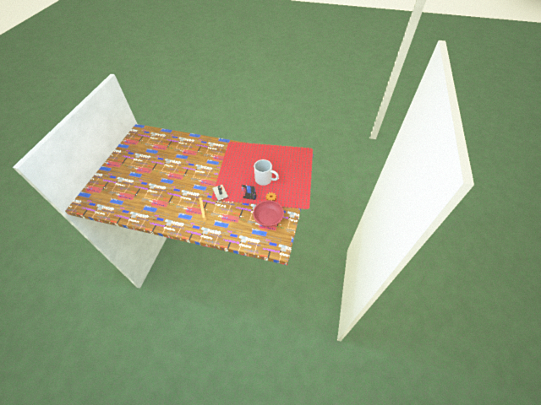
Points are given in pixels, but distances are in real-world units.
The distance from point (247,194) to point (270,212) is 12 centimeters.
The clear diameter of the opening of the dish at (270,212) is 12 centimeters.
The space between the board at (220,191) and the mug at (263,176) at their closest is 14 centimeters.
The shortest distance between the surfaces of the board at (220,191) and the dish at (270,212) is 13 centimeters.
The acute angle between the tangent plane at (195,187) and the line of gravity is 90 degrees.
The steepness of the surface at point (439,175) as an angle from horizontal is 90 degrees.
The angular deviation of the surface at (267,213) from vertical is 90 degrees.
